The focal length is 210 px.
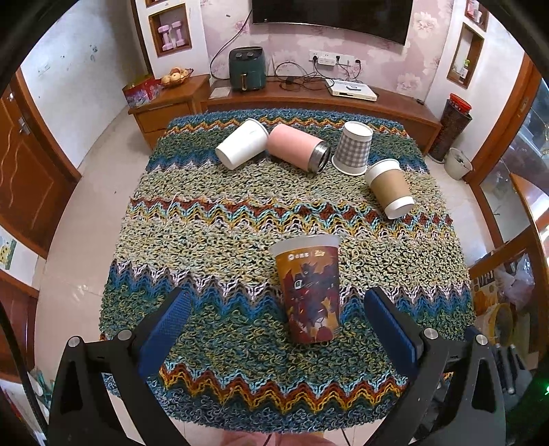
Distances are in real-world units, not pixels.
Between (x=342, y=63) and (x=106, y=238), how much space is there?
6.640 feet

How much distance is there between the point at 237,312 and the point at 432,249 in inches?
13.09

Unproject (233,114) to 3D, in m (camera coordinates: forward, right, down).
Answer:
(0.479, -0.108, -0.296)

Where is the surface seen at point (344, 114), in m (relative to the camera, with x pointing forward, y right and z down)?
(0.479, 0.183, -0.305)

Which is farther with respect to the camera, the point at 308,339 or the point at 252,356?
the point at 252,356

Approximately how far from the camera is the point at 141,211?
33.3 centimetres

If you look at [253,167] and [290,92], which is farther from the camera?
[290,92]

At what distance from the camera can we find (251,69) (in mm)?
981

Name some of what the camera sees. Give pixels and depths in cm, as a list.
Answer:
- checked cup [353, 149]: 32.4 cm
- printed cup [310, 292]: 20.5 cm
- white cup [242, 144]: 33.8 cm
- brown sleeved cup [389, 187]: 28.8 cm
- pink steel tumbler [296, 147]: 33.2 cm
- knitted zigzag cloth [213, 213]: 32.3 cm

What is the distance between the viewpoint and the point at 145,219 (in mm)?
327

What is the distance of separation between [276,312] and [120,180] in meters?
1.641

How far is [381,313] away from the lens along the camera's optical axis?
0.087m

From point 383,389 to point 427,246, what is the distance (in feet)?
0.795

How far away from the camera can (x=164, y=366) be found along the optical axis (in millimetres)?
216

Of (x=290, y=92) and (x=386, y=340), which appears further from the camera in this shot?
(x=290, y=92)

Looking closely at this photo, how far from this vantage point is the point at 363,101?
1.095m

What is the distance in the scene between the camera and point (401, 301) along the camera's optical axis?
256 millimetres

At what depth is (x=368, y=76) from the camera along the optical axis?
1188mm
